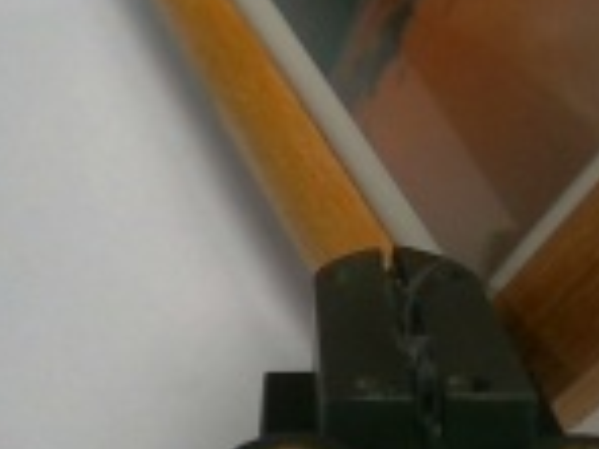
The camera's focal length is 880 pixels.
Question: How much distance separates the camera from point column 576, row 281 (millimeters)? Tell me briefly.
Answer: 82 mm.

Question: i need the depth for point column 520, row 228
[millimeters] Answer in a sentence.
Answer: I'd say 90 mm.

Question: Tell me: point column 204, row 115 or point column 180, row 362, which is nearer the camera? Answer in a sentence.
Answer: Point column 180, row 362 is nearer.

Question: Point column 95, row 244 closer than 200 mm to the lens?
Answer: yes

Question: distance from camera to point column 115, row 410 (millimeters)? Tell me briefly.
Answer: 125 mm or so.

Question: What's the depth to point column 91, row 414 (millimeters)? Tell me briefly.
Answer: About 125 mm from the camera.

